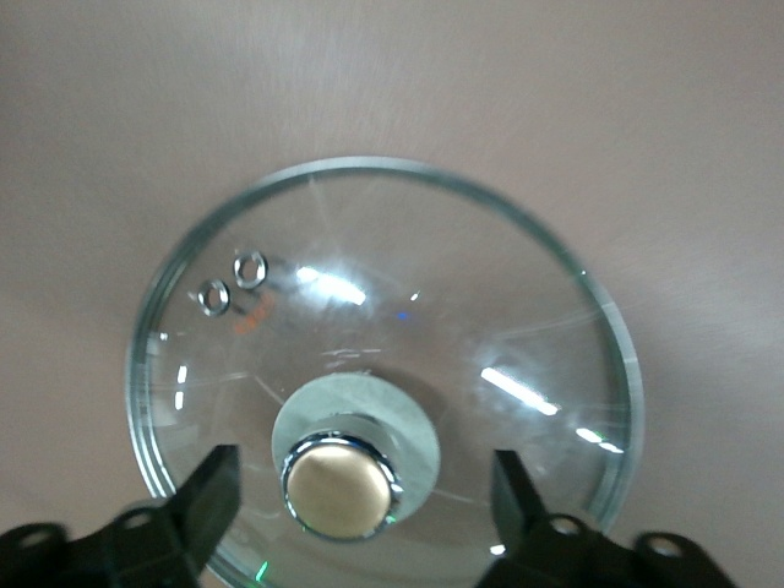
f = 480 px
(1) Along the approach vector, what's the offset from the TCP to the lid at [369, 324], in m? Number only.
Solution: 0.061
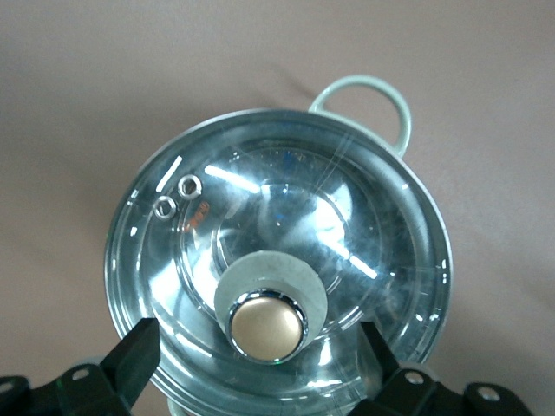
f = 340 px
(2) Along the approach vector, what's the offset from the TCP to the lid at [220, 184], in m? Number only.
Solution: 0.073
